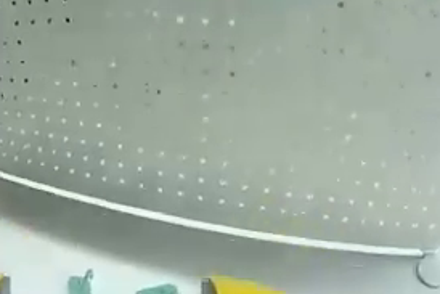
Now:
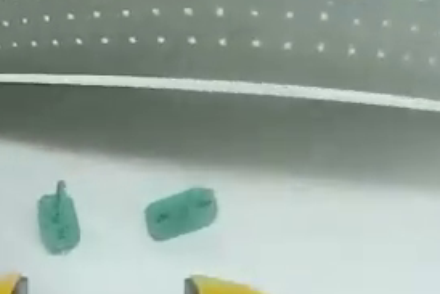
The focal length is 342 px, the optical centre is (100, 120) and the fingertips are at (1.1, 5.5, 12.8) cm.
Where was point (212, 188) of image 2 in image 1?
[180, 285]
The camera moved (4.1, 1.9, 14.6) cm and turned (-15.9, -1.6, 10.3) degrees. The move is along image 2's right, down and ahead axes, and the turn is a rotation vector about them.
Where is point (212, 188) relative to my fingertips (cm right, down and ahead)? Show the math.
Same point in image 1: (180, 285)
Lens distortion: too large to triangulate
Depth by eye: about 21.2 cm
Right of the camera: about 7.3 cm
Down from the camera: about 4.5 cm
From the fingertips = (right, down, depth) - fingertips = (7.3, 4.5, 21.2) - (1.1, 5.5, 12.8) = (6.2, -1.0, 8.4) cm
Between the fingers? no
